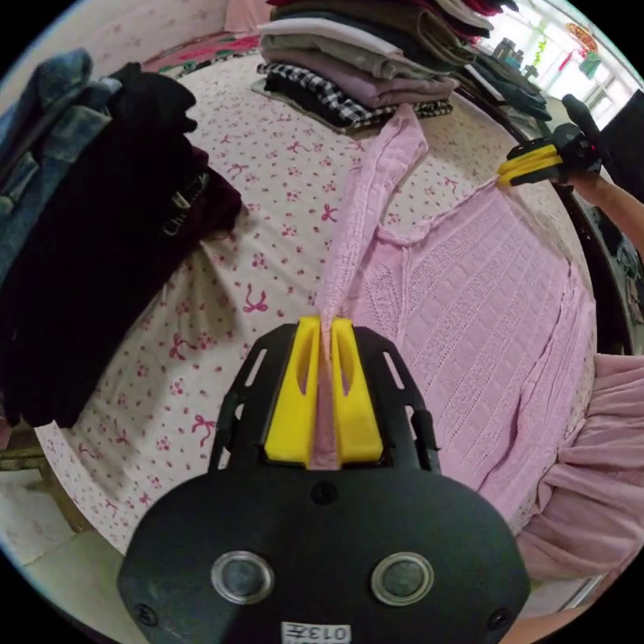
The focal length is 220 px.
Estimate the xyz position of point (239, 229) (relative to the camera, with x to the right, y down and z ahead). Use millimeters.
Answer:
(-106, -119, 261)

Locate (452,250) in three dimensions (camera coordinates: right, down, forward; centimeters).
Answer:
(18.6, -10.3, 27.7)

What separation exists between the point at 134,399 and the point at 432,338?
0.379m

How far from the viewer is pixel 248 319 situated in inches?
9.51

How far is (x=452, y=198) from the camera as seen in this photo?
305 mm

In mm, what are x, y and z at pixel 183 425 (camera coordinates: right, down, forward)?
(-160, 119, 213)

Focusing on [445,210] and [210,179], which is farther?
[445,210]

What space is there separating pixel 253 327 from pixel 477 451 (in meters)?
0.326

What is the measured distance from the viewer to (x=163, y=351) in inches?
8.89

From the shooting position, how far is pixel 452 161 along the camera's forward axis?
329mm

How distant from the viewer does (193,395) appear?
0.221 meters

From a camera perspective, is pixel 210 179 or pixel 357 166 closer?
pixel 210 179

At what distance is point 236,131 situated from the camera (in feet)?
0.975

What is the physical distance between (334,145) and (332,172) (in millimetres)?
72

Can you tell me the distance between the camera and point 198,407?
0.719 ft

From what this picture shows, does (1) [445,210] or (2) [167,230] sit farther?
(1) [445,210]

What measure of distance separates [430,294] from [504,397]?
7.13 inches

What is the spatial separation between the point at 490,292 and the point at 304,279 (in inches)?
10.42

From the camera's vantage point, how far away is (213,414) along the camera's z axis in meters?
0.219

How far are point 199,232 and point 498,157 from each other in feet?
2.260

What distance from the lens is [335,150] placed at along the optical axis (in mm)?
301
